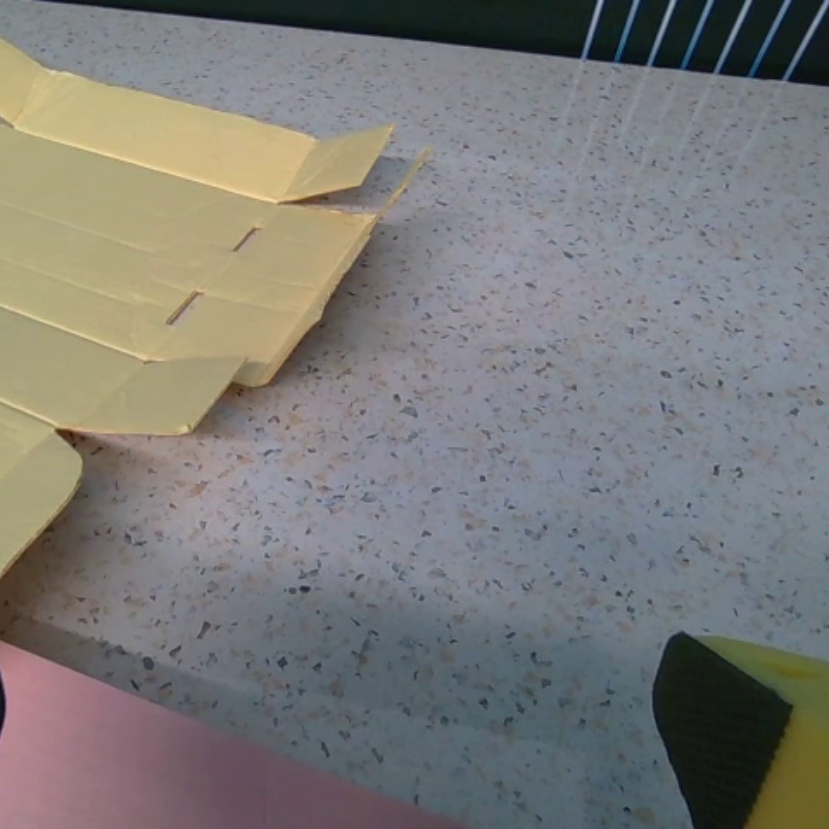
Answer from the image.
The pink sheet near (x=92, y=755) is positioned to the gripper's left.
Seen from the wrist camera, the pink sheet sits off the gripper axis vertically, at 6.4 cm down.
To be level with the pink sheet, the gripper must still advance 3.5 cm.
